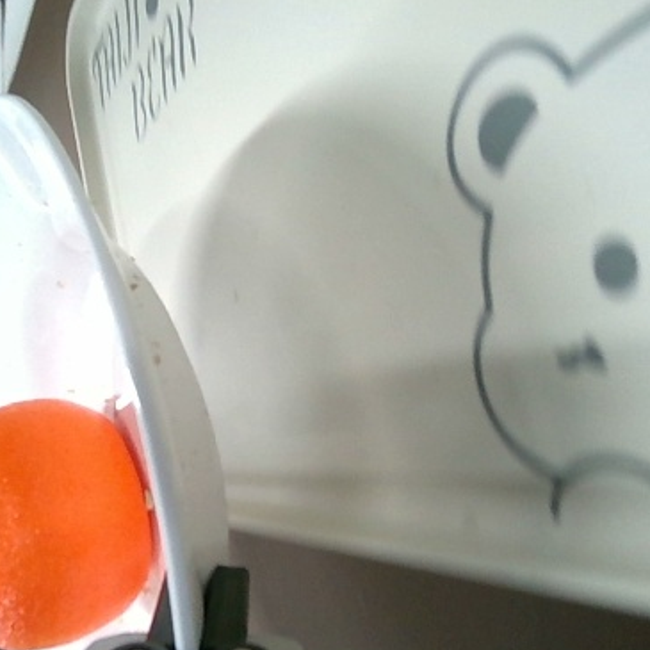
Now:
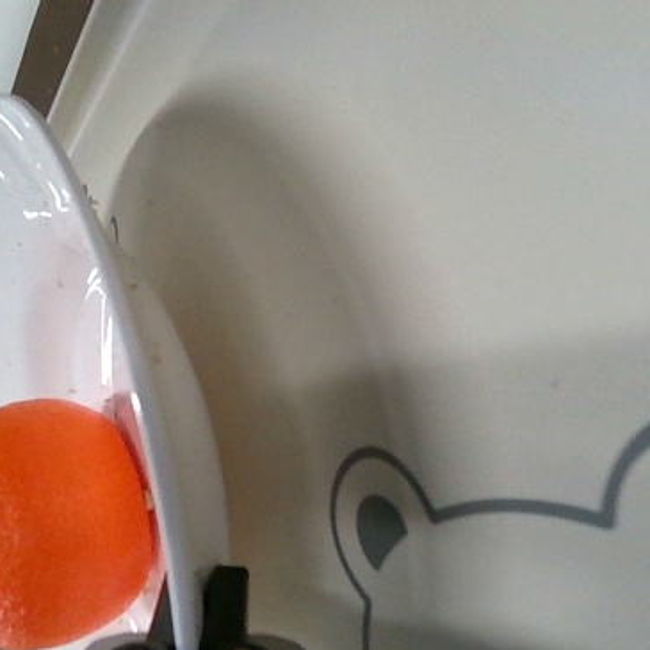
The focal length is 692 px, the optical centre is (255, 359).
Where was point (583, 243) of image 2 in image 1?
out of view
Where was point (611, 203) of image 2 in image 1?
out of view
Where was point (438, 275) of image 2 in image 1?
out of view
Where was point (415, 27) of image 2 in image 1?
out of view
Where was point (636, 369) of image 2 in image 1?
out of view
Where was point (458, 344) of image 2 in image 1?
out of view
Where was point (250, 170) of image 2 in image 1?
out of view
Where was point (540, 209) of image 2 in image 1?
out of view
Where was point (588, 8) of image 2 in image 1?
out of view
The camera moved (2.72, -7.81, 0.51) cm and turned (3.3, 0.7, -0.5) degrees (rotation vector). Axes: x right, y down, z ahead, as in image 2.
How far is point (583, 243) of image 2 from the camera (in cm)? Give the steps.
Match in image 1: out of view, so can't triangulate
Depth by eye ≈ 9.6 cm
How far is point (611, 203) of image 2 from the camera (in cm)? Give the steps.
Match in image 1: out of view, so can't triangulate
Depth by eye ≈ 9.1 cm
